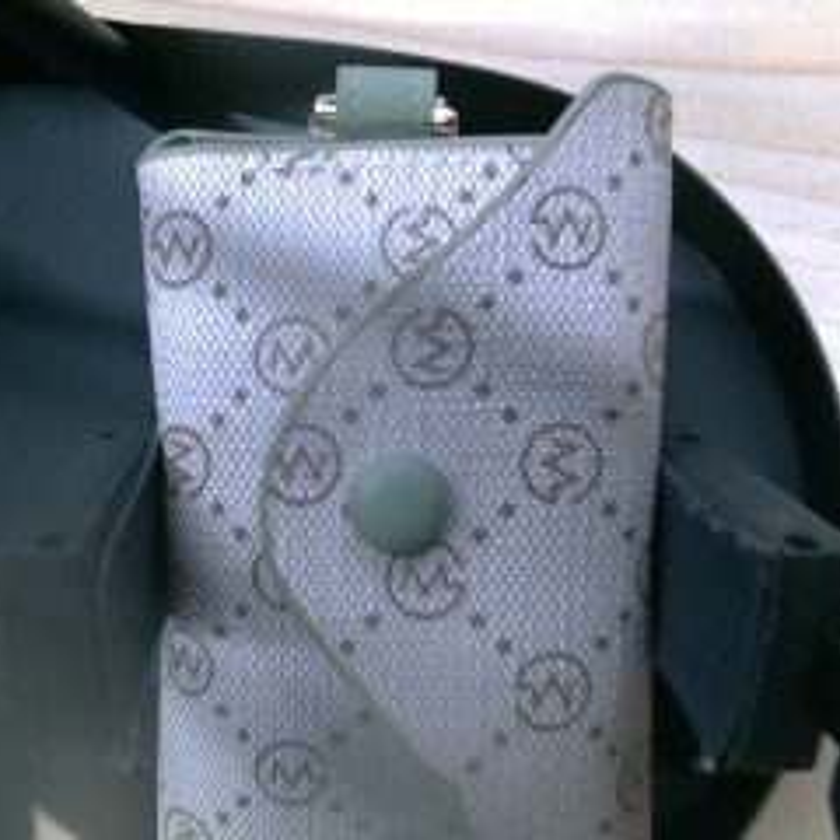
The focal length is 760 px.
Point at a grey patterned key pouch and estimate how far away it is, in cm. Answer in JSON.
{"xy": [407, 288], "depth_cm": 7.7}
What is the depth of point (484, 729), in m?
0.081
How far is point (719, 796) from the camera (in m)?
0.105
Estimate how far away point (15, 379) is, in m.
0.196
